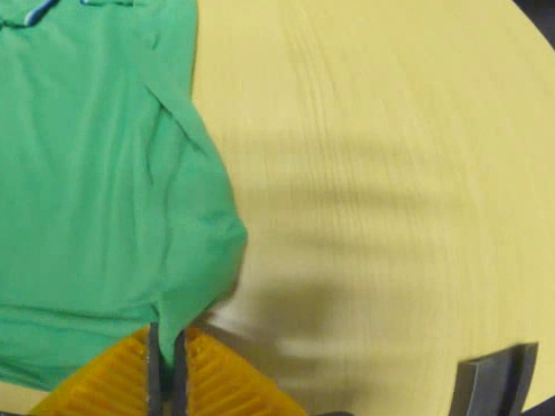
Camera distance of the round table at x=421, y=142? Answer in a sentence.
Along the camera's viewing axis, the round table at x=421, y=142 is 23.0 cm out.
Is the surface at x=132, y=341 less than 20 cm out from the lens? True or false?
true
What depth does the camera see the surface at x=221, y=408 at? Answer in a sentence.
The distance from the camera to the surface at x=221, y=408 is 9.1 cm.
What is the distance between the camera and the surface at x=396, y=330? Answer in a sentence.
The camera's distance to the surface at x=396, y=330 comes out to 18.4 cm.
depth of the surface at x=79, y=210
Answer in a sentence.
The surface at x=79, y=210 lies at roughly 18.9 cm from the camera.
